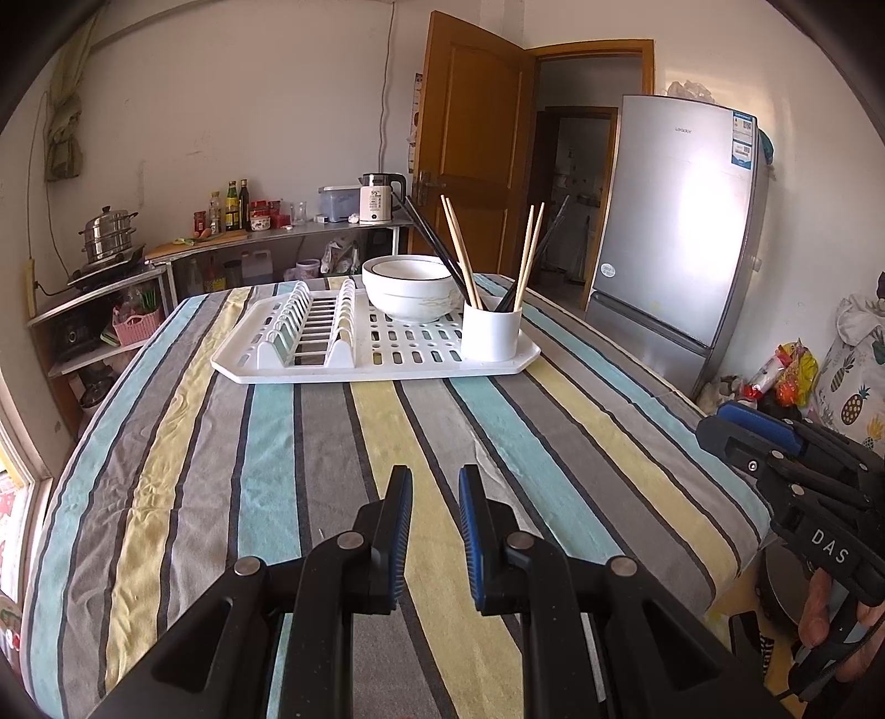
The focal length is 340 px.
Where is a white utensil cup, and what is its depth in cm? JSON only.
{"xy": [490, 335], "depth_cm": 38.5}
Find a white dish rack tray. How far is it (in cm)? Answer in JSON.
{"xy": [302, 335], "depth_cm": 43.0}
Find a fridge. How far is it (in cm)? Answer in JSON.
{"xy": [690, 181], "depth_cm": 67.8}
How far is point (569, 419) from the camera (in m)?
0.336
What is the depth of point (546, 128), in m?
2.758
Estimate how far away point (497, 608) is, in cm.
6.3
